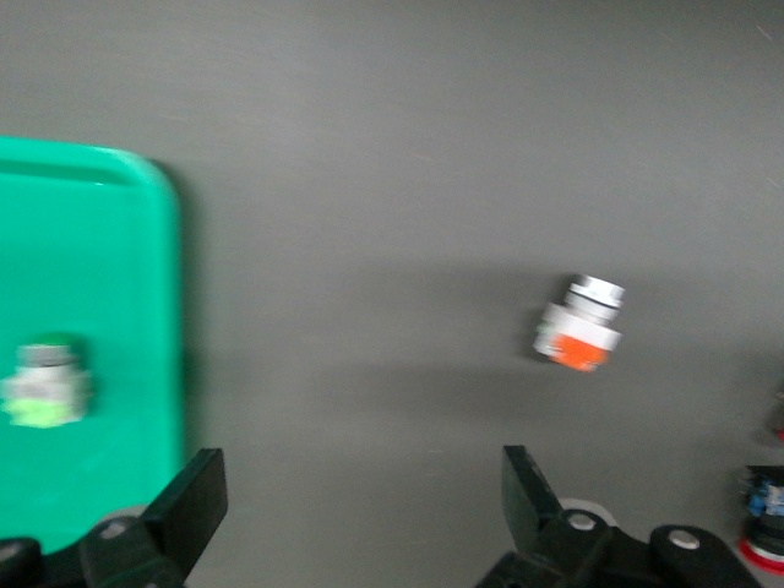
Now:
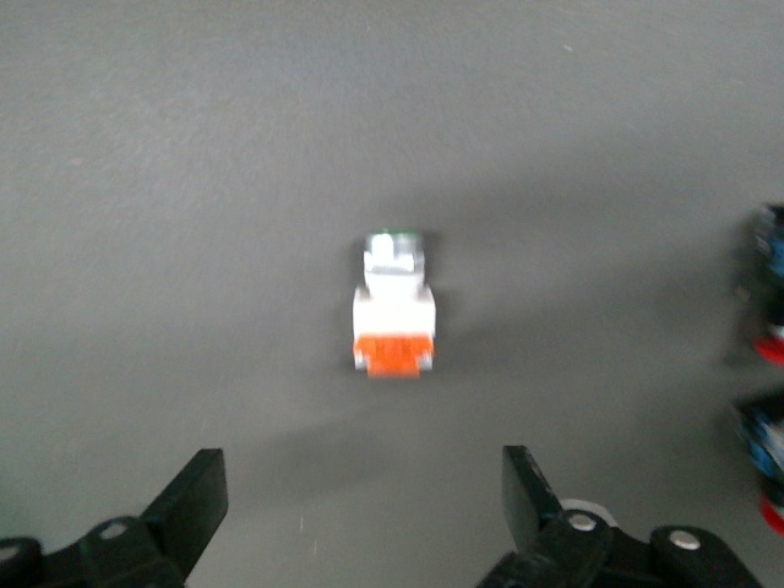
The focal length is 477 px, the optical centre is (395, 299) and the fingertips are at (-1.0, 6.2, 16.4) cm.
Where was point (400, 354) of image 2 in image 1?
[579, 355]
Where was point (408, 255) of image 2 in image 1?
[611, 296]
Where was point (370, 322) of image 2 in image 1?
[569, 328]
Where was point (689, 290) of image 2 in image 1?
[748, 381]
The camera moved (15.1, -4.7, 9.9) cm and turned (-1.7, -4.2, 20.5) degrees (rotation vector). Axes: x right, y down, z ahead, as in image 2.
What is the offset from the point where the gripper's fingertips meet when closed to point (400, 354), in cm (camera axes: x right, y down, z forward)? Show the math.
In image 1: (579, 355)
Lens distortion: small
With the camera's turn undone = (579, 355) rotated by (1.7, 4.2, -20.5) degrees = (625, 266)
Shift in x = 625 - 400 = 225 px
Pixels from centre = 625 - 395 = 230 px
Depth = (focal length * move right - pixels from centre * move ahead) / shift = (477 * 15.1 - 230 * 9.9) / 225 = (7202.7 - 2277) / 225 = 4925.7 / 225 = 21.9 cm
Right of the camera = (x - centre x) * depth / focal length = (400 - 395) * 21.9 / 477 = 0.2 cm
Down from the camera = (y - centre y) * depth / focal length = (354 - 299) * 21.9 / 477 = 2.5 cm
From the fingertips = (right, down, depth) - fingertips = (0.2, 2.5, 21.9) - (-1.0, 6.2, 16.4) = (1.2, -3.7, 5.5) cm
Between the fingers? no
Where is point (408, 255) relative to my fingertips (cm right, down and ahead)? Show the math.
In image 1: (611, 296)
Lens distortion: small
With the camera's turn undone = (611, 296) rotated by (1.7, 4.2, -20.5) degrees = (637, 197)
Shift in x = 637 - 408 = 229 px
Pixels from centre = 637 - 395 = 242 px
Depth = (focal length * move right - pixels from centre * move ahead) / shift = (477 * 15.1 - 242 * 9.9) / 229 = (7202.7 - 2395.8) / 229 = 4806.9 / 229 = 21.0 cm
Right of the camera = (x - centre x) * depth / focal length = (408 - 395) * 21.0 / 477 = 0.6 cm
Down from the camera = (y - centre y) * depth / focal length = (255 - 299) * 21.0 / 477 = -1.9 cm
From the fingertips = (right, down, depth) - fingertips = (0.6, -1.9, 21.0) - (-1.0, 6.2, 16.4) = (1.6, -8.1, 4.6) cm
Between the fingers? no
